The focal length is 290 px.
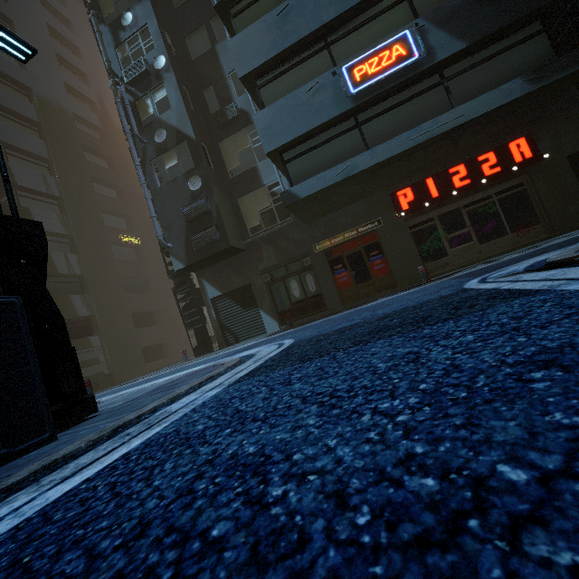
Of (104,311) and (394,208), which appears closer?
(394,208)

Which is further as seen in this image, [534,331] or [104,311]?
[104,311]

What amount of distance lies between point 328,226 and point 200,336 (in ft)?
26.7

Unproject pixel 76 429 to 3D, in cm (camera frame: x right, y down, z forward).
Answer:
(-254, 167, 346)

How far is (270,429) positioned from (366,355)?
1020 mm

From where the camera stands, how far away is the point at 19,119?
2066cm

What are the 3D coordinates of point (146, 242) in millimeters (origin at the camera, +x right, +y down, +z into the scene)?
(-13706, -4540, 27672)

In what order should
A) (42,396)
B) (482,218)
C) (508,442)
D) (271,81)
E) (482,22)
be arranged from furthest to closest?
(482,218), (271,81), (482,22), (42,396), (508,442)

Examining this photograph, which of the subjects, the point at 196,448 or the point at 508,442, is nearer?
the point at 508,442

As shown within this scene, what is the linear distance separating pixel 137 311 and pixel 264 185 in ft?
56.7

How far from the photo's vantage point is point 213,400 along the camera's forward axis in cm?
232

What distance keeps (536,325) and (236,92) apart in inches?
633

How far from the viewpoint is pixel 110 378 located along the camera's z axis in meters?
19.6

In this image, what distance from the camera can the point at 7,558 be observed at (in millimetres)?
916

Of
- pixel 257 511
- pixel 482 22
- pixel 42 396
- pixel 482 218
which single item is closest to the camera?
pixel 257 511

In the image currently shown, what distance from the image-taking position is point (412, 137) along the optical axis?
865 cm

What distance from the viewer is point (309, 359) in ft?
8.77

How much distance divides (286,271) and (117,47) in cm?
1356

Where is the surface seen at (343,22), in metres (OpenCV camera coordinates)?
(1.77, -8.79, 9.52)

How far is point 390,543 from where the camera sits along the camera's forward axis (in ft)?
1.65

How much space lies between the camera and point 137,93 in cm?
1352

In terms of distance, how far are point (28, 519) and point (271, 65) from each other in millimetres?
12711

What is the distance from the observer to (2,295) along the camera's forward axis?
3.11 metres
